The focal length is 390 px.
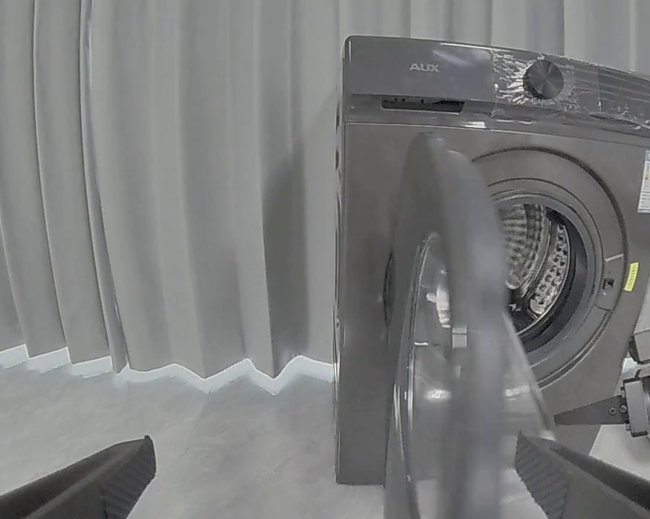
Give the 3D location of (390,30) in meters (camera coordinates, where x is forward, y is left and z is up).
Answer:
(0.917, -0.171, 0.605)

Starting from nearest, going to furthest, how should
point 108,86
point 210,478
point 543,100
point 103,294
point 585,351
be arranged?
point 543,100 → point 585,351 → point 210,478 → point 108,86 → point 103,294

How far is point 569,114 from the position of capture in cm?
51.7

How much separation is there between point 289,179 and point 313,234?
16.6 cm

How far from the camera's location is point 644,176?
55.1cm

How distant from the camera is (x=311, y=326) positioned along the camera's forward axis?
1.154m

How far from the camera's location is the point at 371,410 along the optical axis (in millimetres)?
685

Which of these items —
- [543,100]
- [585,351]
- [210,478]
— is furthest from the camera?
[210,478]

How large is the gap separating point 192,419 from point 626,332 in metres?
1.043

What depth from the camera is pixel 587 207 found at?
578 millimetres

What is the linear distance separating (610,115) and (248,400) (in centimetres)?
107.8

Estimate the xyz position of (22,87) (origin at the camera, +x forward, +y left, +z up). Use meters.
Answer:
(0.887, 0.881, 0.495)

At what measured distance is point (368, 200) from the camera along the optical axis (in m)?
0.570

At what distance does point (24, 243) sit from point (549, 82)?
4.601 ft

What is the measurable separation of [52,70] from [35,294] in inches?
27.51

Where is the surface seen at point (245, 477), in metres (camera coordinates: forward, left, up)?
(0.790, 0.177, -0.488)

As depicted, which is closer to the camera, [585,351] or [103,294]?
[585,351]

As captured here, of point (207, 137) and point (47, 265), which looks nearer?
point (207, 137)

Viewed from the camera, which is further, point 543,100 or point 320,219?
point 320,219

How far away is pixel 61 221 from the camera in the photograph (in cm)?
99.3

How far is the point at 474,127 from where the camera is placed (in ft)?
1.743

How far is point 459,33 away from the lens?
935 millimetres

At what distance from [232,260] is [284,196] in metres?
0.231
